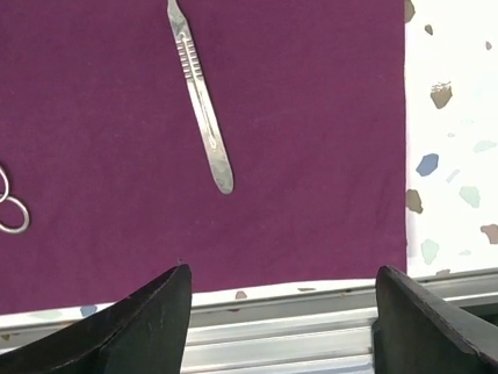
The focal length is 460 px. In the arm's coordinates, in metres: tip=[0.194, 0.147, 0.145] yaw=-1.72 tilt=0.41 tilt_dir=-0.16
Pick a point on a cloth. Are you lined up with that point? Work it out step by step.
Cloth: pixel (52, 24)
Spot straight below the gripper: (285, 149)
Offset right in the picture ≈ -0.119 m
Offset up in the picture ≈ 0.070 m
Picture right, in the arm's axes = (cos(yaw), sin(yaw)) = (cos(-1.72), sin(-1.72)) = (-0.149, -0.989)
Picture up, in the arm's axes = (-sin(yaw), cos(yaw)) = (0.989, -0.149)
Move = offset right × picture right + offset up × picture up = -0.119 × (-0.149, -0.989) + 0.070 × (0.989, -0.149) = (0.087, 0.107) m
New position = tip + move = (0.194, 0.147) + (0.087, 0.107) = (0.281, 0.254) m
Length of the move = √(0.087² + 0.107²) = 0.138 m
Lined up (within 0.02 m)? 0.138 ≥ 0.02, so no
